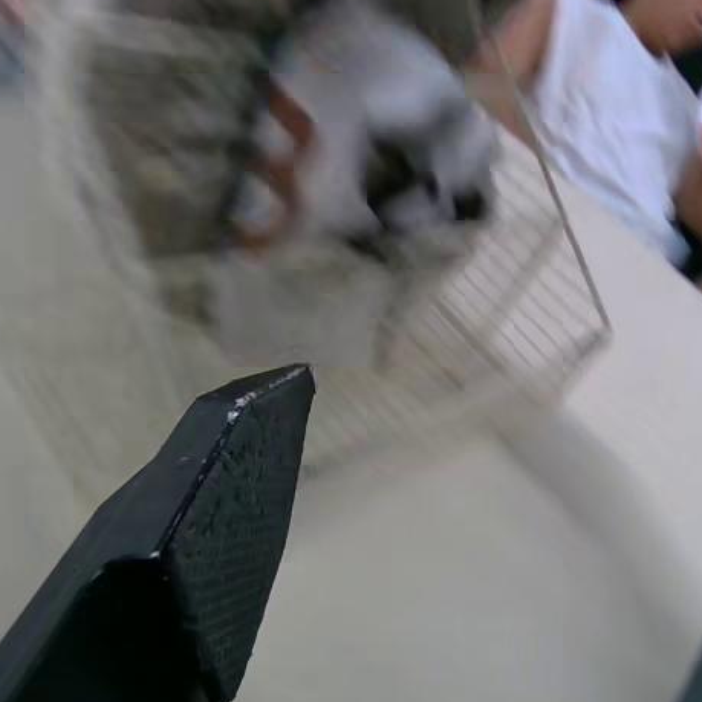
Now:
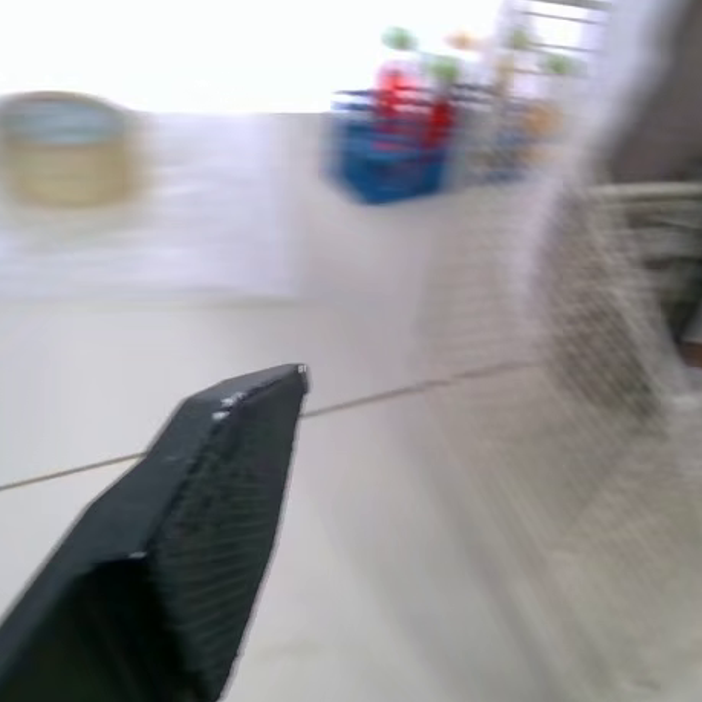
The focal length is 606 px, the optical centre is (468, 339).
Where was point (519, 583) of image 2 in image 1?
[70, 517]
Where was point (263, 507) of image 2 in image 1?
on the gripper
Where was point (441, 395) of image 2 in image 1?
out of view
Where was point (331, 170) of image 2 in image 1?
out of view
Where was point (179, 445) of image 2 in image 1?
on the gripper
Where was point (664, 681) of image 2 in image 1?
hidden
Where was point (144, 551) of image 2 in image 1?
on the gripper
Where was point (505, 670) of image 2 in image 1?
hidden
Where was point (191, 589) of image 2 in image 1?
on the gripper
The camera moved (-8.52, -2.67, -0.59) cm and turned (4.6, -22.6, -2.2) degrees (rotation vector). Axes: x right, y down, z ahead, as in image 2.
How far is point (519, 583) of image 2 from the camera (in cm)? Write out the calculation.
In image 1: (70, 517)
Lens distortion: small
With the camera's turn undone = (70, 517) rotated by (-4.6, 22.6, 2.2) degrees = (342, 530)
Shift in x = 342 - 519 = -177 px
Pixels from centre = 342 - 468 = -126 px
Depth = (focal length * move right - pixels from centre * move ahead) / shift = (606 * (-8.52) - (-126) * (-0.59)) / (-177) = (-5163.12 - 74.34) / (-177) = -5237.46 / (-177) = 29.6 cm
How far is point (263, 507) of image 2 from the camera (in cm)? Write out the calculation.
In image 1: it moves with the camera, so can't triangulate
Depth by eye: about 8.0 cm
